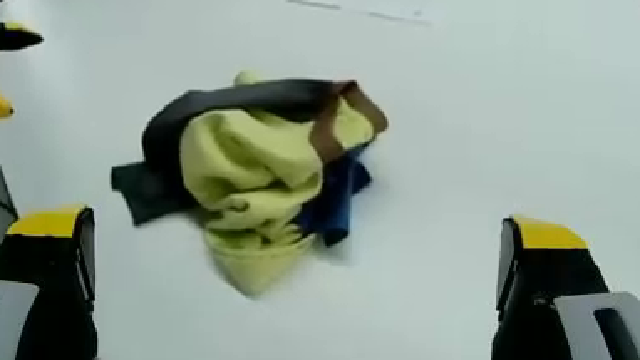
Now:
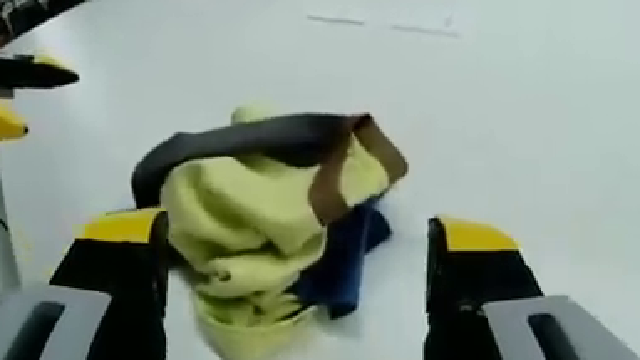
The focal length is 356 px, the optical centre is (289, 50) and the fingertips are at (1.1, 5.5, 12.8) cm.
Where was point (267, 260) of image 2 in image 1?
[275, 194]
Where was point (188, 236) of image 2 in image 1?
[204, 178]
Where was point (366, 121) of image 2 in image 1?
[351, 86]
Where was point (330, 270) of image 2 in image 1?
[325, 205]
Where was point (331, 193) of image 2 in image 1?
[328, 139]
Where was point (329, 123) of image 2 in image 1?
[320, 87]
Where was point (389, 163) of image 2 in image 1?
[373, 118]
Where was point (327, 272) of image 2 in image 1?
[323, 206]
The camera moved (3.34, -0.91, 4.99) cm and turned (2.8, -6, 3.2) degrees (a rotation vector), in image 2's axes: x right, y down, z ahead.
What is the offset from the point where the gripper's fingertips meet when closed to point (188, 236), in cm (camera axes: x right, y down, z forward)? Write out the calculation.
Same point in image 1: (204, 178)
Lens distortion: too large to triangulate
Depth by eye ≈ 20.2 cm
Right of the camera ≈ -6.6 cm
Down from the camera ≈ 12.1 cm
Offset = (right, down, depth) - fingertips = (-6.6, 12.1, 20.2) - (1.1, 5.5, 12.8) = (-7.7, 6.6, 7.4) cm
Between the fingers? no
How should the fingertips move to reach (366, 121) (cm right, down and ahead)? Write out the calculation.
Same point in image 1: (351, 86)
Lens distortion: small
Without the rotation = (351, 86) rotated by (-2.8, 6, -3.2) degrees = (393, 100)
Parallax in x = 393 - 366 = 27 px
Pixels from centre = 393 - 289 = 104 px
Depth = (focal length * move right - pixels from centre * move ahead) / parallax = (356 * 3.34 - 104 * 4.99) / 27 = (1189.04 - 518.96) / 27 = 670.08 / 27 = 24.8 cm
Right of the camera ≈ 5.5 cm
Down from the camera ≈ 5.1 cm
Offset = (right, down, depth) - fingertips = (5.5, 5.1, 24.8) - (1.1, 5.5, 12.8) = (4.4, -0.4, 12.0) cm
Between the fingers? no
